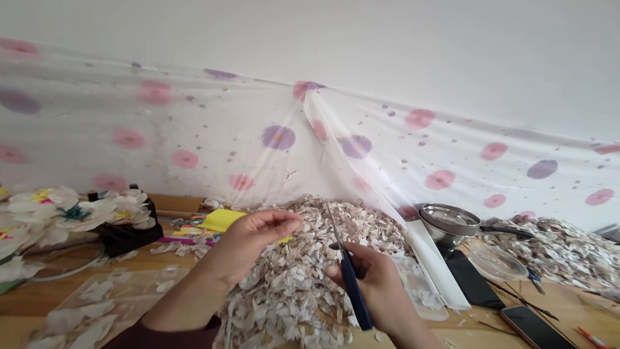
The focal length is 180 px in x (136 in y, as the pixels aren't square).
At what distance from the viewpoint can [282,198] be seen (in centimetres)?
62.9

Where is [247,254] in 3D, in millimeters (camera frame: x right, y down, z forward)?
(-66, 113, 213)

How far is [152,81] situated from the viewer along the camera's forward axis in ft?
1.405

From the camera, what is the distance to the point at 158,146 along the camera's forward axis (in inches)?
21.06

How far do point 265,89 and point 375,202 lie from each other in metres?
0.486

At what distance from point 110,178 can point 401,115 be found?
915 mm

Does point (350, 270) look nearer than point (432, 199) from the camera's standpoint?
Yes

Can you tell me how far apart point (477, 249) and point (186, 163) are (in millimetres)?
956

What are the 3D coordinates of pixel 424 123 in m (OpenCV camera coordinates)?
(0.318, -0.186, 0.473)

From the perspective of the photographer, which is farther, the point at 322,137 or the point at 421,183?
the point at 421,183

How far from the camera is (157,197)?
62.1cm

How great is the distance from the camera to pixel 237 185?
0.597 meters

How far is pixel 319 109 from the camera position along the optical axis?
0.445m

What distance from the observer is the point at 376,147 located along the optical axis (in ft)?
1.701

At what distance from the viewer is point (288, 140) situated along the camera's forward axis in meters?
0.507

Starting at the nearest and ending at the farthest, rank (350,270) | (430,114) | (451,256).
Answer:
(350,270) → (430,114) → (451,256)

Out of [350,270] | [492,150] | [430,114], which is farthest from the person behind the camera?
[492,150]

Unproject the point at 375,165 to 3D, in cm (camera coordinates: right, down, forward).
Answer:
(20.3, -3.8, 54.8)

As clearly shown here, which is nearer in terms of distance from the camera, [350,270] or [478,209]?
[350,270]

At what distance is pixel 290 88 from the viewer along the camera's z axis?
0.432 metres

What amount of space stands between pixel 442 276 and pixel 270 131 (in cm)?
62.8

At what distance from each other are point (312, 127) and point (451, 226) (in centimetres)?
54.4

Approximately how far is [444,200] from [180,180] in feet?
2.890
